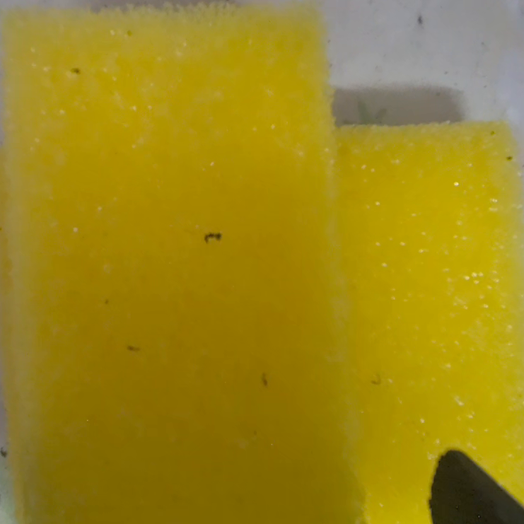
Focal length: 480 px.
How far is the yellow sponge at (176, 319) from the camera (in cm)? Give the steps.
Actual span ≈ 6.8 cm
Endpoints: (11, 332), (345, 306)
Apparent span = √((345 - 11)² + (332 - 306)²) = 335 px
Depth = focal length × actual span / apparent span = 480 × 6.8 / 335 = 9.7 cm
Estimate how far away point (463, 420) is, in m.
0.125
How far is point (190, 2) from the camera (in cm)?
14.3
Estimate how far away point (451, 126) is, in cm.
13.2
